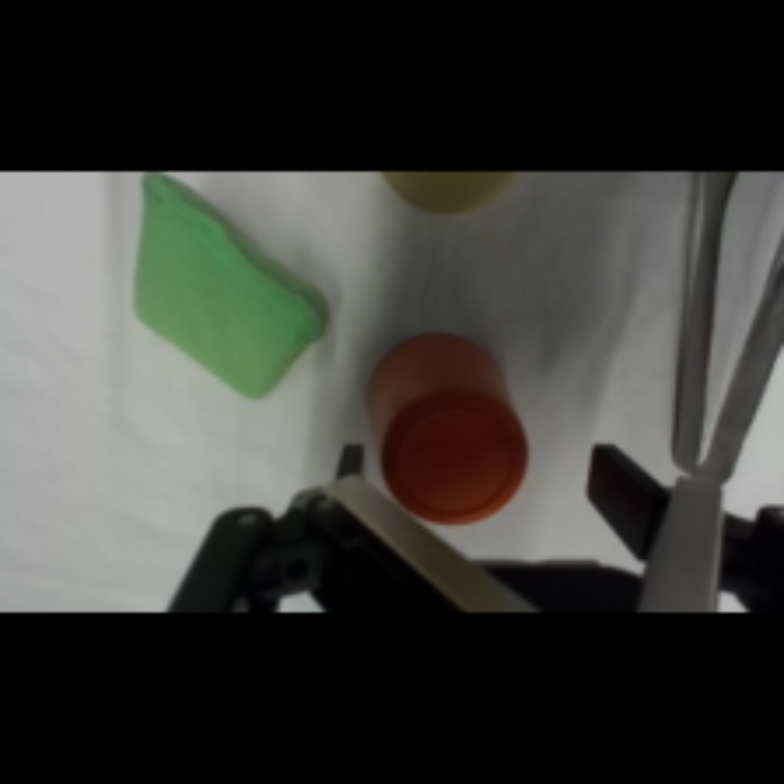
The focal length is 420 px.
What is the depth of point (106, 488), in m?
0.258
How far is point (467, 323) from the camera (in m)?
0.232
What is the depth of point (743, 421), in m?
0.232
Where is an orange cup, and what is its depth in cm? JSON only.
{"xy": [449, 435], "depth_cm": 16.7}
